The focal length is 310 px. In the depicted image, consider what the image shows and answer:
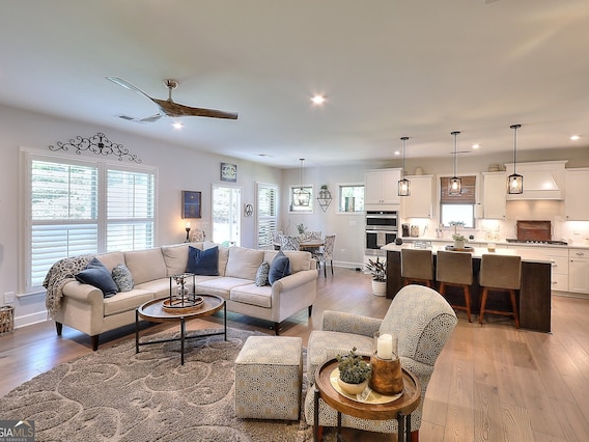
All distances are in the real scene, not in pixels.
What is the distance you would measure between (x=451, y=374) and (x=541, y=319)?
6.60ft

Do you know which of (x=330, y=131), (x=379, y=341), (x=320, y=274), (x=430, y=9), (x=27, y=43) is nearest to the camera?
(x=379, y=341)

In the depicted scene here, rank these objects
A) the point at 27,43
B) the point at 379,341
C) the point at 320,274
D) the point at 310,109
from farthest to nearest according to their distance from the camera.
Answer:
the point at 320,274, the point at 310,109, the point at 27,43, the point at 379,341

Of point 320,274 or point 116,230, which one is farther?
point 320,274

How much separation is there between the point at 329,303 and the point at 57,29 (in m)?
4.53

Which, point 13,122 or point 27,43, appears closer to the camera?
point 27,43

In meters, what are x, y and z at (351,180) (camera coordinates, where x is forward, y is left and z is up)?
(8.18, -1.49, 1.08)

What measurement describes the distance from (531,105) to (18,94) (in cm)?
577

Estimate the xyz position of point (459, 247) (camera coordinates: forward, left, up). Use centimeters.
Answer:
(475, -255, -41)

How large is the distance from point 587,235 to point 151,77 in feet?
25.1

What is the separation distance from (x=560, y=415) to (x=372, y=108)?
336 centimetres

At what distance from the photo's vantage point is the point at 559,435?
2094 mm

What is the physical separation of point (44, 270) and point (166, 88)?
9.98 feet

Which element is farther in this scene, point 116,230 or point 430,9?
point 116,230

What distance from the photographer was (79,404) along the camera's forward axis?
2.45 meters

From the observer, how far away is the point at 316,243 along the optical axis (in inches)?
285

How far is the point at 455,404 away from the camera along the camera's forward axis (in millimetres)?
2458

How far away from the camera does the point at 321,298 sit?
17.7 ft

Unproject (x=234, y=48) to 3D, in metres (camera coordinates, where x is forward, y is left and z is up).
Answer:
(2.45, 0.46, 1.35)

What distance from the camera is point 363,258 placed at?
7.81 metres

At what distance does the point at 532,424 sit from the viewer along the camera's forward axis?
2.20 metres

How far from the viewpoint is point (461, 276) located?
14.1 ft

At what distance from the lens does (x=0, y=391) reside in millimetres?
2617
